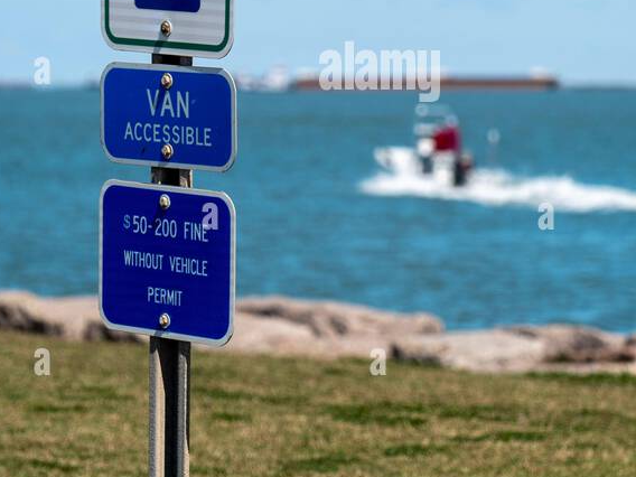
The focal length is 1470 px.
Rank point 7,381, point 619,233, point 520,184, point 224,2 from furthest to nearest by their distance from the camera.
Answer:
point 520,184 > point 619,233 > point 7,381 > point 224,2

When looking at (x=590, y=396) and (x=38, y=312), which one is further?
(x=38, y=312)

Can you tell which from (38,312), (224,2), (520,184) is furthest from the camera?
(520,184)

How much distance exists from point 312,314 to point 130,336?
388 cm

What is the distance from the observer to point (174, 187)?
441cm

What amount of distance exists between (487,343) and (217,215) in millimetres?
11644

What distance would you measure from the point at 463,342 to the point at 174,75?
11616mm

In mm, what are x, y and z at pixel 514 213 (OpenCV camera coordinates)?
(7593, -967, 56484)

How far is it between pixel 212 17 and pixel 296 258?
38449 mm

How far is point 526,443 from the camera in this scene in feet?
32.2

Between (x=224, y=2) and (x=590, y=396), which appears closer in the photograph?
(x=224, y=2)

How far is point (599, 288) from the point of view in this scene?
117ft

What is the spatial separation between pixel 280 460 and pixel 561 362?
22.8ft

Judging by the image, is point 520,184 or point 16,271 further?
point 520,184

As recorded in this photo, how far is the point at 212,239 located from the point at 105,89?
2.01ft

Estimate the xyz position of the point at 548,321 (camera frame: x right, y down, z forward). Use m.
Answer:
(4.68, 1.69, 29.85)

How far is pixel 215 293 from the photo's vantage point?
4.33 meters

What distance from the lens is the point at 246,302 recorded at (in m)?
19.7

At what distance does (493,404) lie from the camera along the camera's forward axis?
37.6 ft

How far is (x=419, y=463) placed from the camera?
9.20 metres

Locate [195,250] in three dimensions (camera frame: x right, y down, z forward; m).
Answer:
(-0.36, 0.03, 4.37)

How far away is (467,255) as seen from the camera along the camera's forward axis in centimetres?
4205

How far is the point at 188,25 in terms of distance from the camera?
4.35 meters
